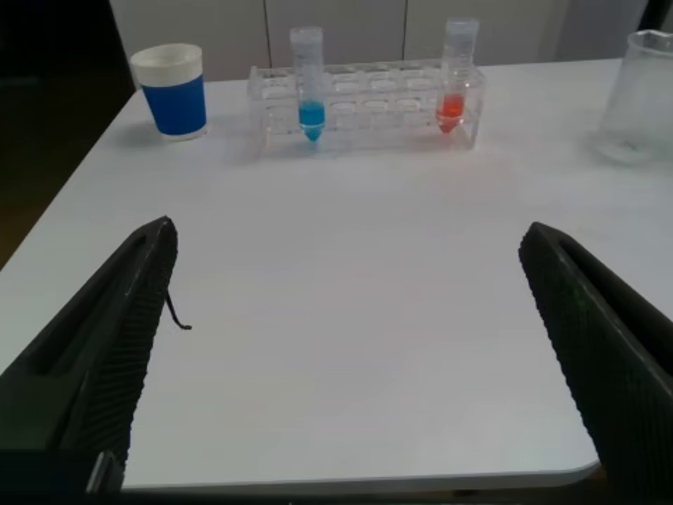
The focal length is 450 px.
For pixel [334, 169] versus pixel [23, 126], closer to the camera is pixel [334, 169].
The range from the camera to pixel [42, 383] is 6.8 cm.
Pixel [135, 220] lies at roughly 40.9 cm from the camera.
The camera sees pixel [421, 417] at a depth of 26.6 cm.
